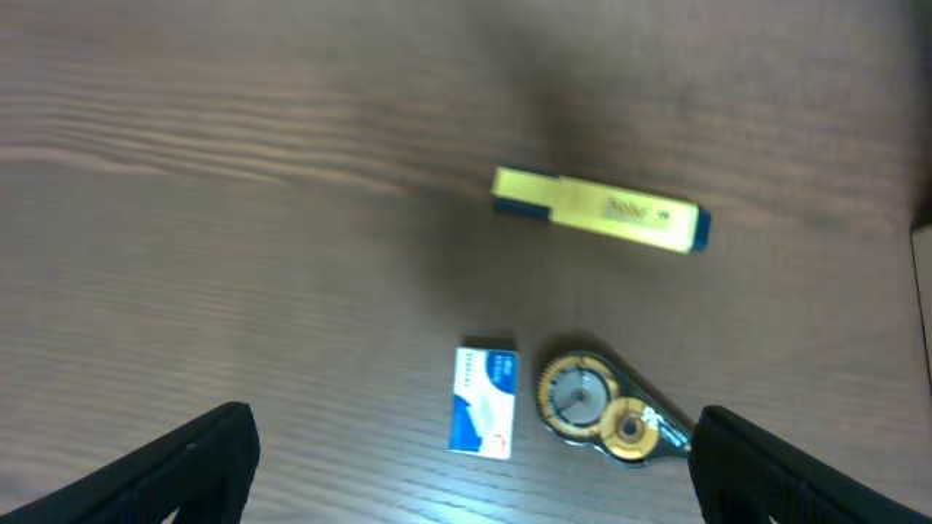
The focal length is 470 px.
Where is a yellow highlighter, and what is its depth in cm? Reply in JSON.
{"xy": [664, 223], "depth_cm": 24.9}
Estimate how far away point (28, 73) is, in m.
0.319
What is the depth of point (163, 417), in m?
0.266
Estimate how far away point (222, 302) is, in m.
0.276
